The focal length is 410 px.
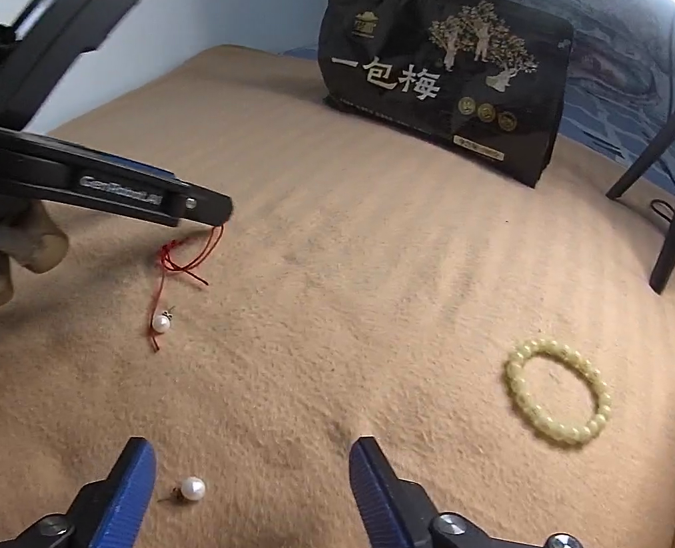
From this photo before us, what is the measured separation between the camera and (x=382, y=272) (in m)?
0.218

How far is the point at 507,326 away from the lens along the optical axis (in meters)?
0.197

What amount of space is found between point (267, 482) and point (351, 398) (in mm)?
48

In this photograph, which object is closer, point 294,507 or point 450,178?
point 294,507

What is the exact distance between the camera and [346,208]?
0.850ft

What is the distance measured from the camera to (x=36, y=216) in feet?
0.445

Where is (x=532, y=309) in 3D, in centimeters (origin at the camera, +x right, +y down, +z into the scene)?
(10.9, 1.6, 20.8)

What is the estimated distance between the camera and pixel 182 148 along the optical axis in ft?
1.035

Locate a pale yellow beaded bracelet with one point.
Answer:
(558, 393)

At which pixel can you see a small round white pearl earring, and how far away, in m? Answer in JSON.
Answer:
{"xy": [192, 488], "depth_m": 0.122}

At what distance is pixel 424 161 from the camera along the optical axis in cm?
32.1

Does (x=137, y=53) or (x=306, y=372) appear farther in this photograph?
(x=137, y=53)

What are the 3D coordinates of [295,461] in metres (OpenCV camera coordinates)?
(-0.014, 0.068, 0.138)

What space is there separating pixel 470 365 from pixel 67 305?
0.206 meters

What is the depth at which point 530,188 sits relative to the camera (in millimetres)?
316

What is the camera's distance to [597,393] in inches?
6.73

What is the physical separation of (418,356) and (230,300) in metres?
0.093

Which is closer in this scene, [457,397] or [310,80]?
[457,397]

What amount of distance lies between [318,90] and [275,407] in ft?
1.262
